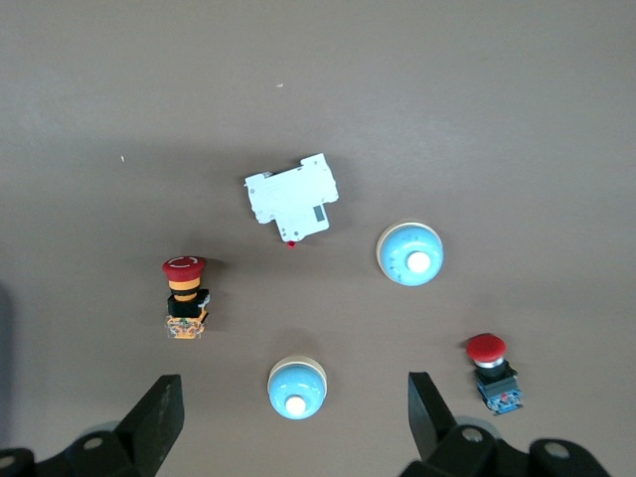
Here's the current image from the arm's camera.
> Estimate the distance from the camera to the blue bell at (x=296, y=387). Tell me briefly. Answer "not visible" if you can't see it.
Looks like 38.3 centimeters.
